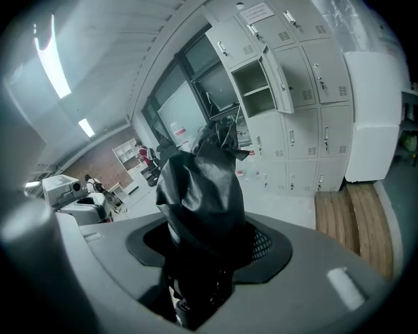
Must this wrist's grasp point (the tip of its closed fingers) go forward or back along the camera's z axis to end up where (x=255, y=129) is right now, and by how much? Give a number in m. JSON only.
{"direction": "forward", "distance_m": 0.701}

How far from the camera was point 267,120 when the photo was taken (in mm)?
707

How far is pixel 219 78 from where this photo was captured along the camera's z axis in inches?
55.52

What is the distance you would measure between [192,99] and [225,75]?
840mm

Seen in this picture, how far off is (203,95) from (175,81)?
0.90 meters

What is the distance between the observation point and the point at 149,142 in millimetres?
3525

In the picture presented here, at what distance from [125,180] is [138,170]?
70.0 cm

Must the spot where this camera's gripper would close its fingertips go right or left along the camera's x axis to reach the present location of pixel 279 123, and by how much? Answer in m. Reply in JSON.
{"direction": "right", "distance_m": 0.570}

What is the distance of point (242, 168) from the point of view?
4.527 feet

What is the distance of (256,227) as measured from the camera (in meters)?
0.07

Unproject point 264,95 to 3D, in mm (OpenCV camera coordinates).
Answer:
(614, -769, 868)

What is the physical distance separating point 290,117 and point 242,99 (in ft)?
1.34

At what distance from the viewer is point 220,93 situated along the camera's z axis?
161.1cm

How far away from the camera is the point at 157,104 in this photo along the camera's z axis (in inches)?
104.72

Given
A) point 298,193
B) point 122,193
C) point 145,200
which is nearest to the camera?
point 298,193

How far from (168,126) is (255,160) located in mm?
2752

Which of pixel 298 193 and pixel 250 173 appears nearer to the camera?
pixel 298 193

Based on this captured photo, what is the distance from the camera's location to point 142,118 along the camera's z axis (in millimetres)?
3246

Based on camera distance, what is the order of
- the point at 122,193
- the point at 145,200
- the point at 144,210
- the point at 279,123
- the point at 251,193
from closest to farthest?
the point at 279,123 → the point at 251,193 → the point at 144,210 → the point at 145,200 → the point at 122,193

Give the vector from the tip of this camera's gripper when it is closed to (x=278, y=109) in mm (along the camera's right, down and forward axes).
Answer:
(525, -461, 484)

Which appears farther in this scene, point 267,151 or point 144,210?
point 144,210

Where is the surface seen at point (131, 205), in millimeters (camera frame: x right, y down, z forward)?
(-2523, 1326, 2596)

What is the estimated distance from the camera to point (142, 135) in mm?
3643

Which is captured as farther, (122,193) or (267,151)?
(122,193)

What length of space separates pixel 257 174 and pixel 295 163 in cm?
56.8

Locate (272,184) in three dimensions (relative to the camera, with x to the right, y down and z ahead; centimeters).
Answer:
(73.0, 23.7, 102.0)

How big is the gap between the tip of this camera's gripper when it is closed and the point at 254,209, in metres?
1.19
